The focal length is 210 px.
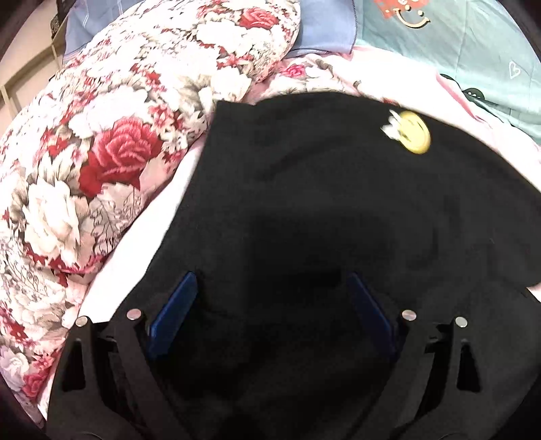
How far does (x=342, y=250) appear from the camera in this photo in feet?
0.40

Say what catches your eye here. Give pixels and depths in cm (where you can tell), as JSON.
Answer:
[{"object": "puffy quilted floral pillow", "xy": [111, 152], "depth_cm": 12.5}, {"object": "black pants", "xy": [338, 210]}]

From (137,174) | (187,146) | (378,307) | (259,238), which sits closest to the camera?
(378,307)

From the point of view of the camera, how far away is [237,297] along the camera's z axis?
11.4 cm

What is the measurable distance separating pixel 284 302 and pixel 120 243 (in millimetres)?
154

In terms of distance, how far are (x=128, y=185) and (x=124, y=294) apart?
0.09 m

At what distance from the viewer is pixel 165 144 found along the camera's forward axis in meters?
0.17

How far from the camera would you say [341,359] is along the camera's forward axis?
0.299ft

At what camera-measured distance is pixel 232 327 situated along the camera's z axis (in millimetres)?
105

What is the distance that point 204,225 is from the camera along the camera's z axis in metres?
0.14

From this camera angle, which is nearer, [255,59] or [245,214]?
[245,214]

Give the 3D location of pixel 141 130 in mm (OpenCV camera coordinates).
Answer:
(-109, -72, 142)

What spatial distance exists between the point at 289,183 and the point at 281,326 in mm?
94

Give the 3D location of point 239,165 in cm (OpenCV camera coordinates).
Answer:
(-2.3, -3.8, 15.4)

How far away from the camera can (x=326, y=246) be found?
0.408 ft

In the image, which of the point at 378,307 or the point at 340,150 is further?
the point at 340,150

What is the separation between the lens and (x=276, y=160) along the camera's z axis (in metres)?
0.15

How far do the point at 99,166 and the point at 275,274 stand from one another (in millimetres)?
155
